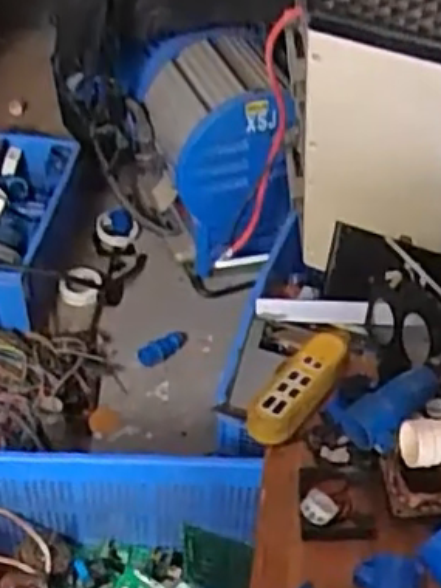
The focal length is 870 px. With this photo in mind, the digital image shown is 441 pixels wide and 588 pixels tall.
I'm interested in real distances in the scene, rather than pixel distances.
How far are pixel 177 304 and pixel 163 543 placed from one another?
0.780 meters

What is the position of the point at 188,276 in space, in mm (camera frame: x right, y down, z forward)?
(-81, -43, 2179)

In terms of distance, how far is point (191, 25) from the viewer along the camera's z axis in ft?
6.103

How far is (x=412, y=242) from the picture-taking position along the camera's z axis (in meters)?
1.574

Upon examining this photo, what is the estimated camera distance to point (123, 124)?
2.014 meters

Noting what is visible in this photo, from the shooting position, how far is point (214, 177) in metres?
1.968

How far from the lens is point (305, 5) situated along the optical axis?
1.395 meters

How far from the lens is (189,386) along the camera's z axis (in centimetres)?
210.3

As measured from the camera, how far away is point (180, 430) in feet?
6.284

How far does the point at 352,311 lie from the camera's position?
152.3 cm

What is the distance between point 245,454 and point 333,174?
1.714 feet

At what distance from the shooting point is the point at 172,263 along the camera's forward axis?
219.2cm

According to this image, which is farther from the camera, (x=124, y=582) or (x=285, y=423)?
(x=124, y=582)

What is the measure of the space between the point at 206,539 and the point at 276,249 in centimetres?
68.7

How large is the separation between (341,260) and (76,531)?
2.285 ft

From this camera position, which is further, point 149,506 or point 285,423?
point 149,506

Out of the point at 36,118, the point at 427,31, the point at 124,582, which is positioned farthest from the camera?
the point at 36,118

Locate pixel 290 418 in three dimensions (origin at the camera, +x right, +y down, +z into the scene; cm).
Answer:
(8.2, 14.7, 102.3)

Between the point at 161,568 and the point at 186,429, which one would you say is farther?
the point at 186,429

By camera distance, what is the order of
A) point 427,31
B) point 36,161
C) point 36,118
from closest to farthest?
point 427,31 → point 36,161 → point 36,118

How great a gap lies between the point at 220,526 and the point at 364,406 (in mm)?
643

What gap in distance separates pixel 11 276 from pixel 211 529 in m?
0.718

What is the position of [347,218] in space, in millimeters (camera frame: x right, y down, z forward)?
(235, -138, 1627)
